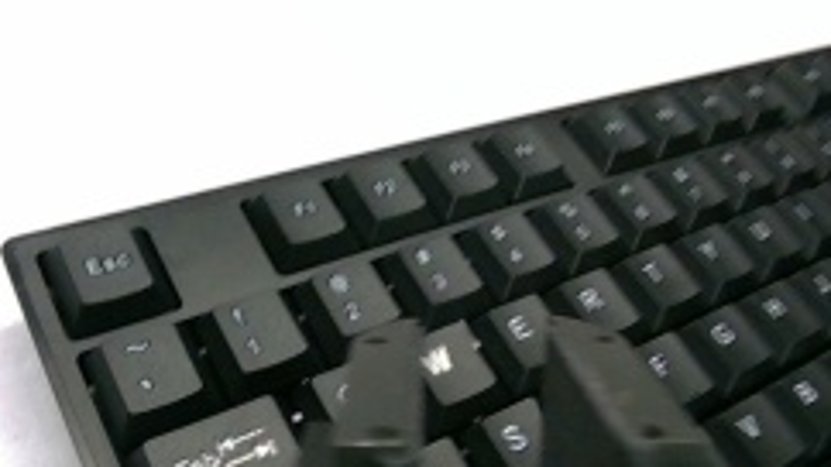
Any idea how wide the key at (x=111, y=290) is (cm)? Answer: 1.6
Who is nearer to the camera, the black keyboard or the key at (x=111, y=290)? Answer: key
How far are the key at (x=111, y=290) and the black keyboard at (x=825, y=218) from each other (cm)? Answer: 16.8
